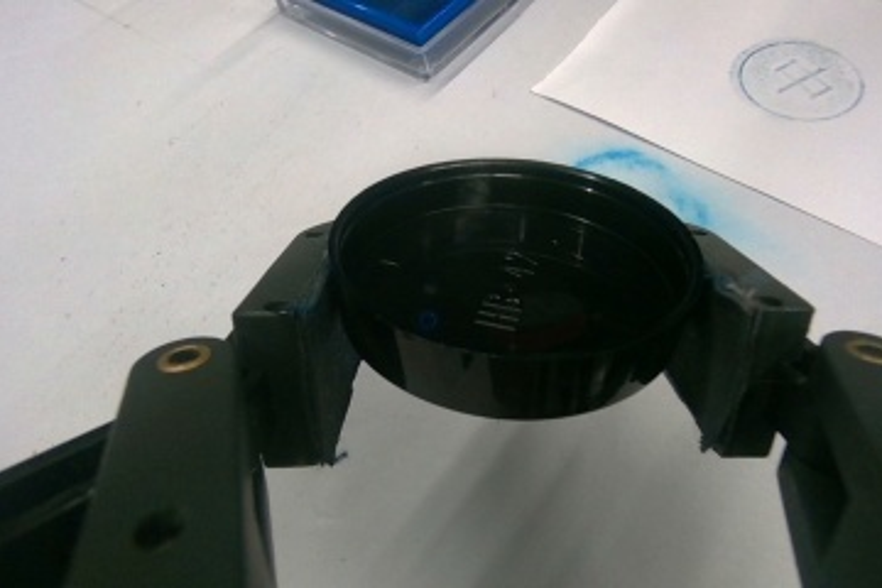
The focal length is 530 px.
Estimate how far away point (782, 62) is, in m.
0.187
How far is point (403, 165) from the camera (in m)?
0.182
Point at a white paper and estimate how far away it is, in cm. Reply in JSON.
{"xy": [878, 162], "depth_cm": 16.2}
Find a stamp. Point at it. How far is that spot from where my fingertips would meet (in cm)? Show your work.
Where the fingertips would meet: at (499, 271), depth ≈ 10.8 cm
Stamp: at (802, 82), depth ≈ 18.1 cm
Ahead = object depth - fingertip depth = 18.1 - 10.8 = 7.3 cm
Right of the fingertips ≈ 10.8 cm
Down from the fingertips ≈ -6.8 cm
Distance = √(ahead² + right² + down²) = √(7.3² + 10.8² + (-6.8)²) = 14.7 cm
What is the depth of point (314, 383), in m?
0.064
